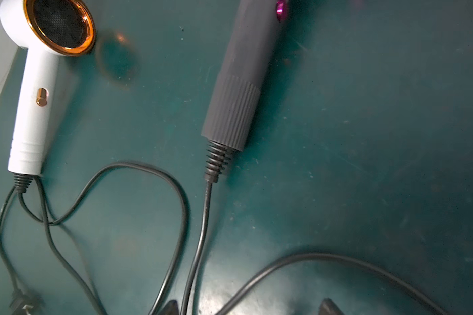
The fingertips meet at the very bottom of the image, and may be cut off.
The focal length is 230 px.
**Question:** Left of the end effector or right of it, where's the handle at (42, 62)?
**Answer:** Left, I think.

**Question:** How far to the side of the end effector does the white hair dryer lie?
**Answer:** My estimate is 26 centimeters to the left.

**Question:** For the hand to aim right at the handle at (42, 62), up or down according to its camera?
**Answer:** Up.

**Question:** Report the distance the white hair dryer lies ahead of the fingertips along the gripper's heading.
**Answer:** Roughly 28 centimeters.

